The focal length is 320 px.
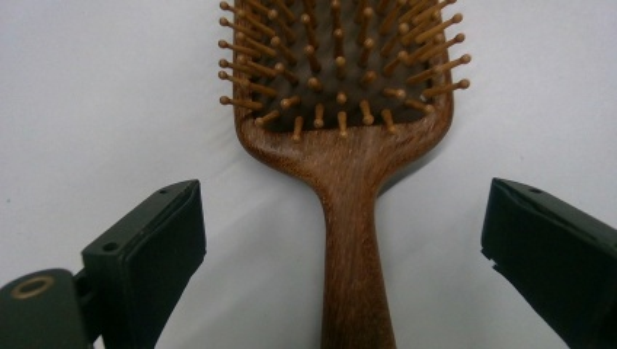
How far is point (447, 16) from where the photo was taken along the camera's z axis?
136 millimetres

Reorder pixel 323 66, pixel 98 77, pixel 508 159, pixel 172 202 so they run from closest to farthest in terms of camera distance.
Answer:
pixel 172 202 → pixel 323 66 → pixel 508 159 → pixel 98 77

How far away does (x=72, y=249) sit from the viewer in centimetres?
13.2

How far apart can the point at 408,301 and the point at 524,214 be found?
0.187ft

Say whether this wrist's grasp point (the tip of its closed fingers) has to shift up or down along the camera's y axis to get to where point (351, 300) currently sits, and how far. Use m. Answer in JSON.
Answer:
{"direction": "down", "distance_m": 0.033}

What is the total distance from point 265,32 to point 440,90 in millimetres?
60

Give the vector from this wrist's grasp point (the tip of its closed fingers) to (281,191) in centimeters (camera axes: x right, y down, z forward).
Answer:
(-2.1, -0.1, 1.4)

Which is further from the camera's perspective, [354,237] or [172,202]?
[354,237]

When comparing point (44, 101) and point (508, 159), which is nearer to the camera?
point (508, 159)

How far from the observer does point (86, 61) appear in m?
0.151

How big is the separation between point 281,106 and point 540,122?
0.101 m

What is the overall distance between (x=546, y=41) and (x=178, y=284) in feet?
0.534

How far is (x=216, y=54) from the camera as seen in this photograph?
145 millimetres

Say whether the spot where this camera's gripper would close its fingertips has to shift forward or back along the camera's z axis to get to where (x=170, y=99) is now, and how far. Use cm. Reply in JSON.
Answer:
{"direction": "forward", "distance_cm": 2.9}

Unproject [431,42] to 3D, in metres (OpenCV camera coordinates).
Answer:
(0.038, -0.041, 0.098)

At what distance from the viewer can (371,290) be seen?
10.3cm

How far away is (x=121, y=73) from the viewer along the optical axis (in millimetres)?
148

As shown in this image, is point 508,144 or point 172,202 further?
point 508,144

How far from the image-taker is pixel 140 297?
6.0cm

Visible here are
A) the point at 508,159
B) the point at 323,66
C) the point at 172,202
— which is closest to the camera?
the point at 172,202

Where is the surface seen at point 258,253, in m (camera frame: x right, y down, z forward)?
(-0.020, 0.031, 0.124)

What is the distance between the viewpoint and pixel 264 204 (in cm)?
12.7

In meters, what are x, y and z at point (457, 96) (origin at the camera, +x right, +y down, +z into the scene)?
(0.061, -0.032, 0.129)

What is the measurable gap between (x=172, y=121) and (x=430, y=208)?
11.4 cm

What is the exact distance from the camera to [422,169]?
124 millimetres

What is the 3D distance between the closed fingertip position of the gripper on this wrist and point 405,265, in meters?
0.037

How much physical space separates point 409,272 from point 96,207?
131 mm
